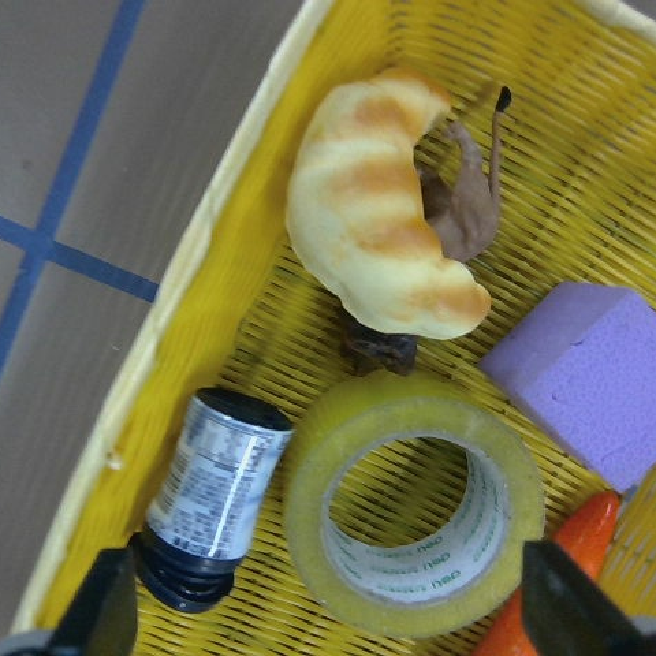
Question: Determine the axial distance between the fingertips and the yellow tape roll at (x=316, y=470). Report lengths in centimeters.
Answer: 10.6 cm along the approach axis.

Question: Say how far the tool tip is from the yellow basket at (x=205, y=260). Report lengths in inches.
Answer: 4.8 in.

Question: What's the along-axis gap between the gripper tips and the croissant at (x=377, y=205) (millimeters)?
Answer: 79 mm along the approach axis.

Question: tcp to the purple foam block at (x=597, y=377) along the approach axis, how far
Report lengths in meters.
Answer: Roughly 0.104 m ahead of the tips.

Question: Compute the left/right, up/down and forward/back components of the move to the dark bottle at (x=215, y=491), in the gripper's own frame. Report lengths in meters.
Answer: It's 0.038 m to the left, 0.022 m down and 0.104 m forward in the gripper's frame.

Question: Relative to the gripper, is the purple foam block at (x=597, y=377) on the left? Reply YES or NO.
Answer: NO.

